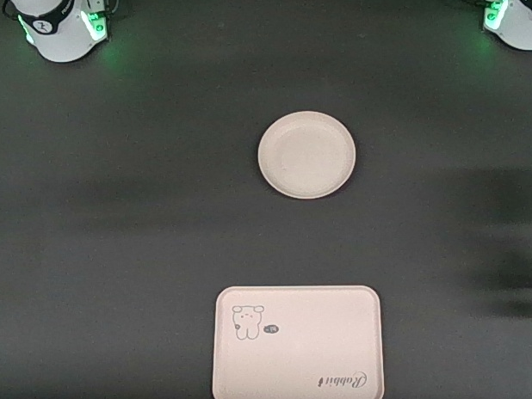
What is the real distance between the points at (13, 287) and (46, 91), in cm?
44.2
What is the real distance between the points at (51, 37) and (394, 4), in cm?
76.1
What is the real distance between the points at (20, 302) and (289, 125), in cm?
63.6
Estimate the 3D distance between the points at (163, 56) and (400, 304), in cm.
75.0
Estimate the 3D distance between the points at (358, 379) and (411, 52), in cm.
71.2
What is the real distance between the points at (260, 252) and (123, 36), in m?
0.612
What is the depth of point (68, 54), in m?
1.247
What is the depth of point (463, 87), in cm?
119.6
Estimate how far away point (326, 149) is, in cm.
115.7
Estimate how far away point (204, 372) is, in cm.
101.8
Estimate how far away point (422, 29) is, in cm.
125.7
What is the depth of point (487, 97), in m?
1.188
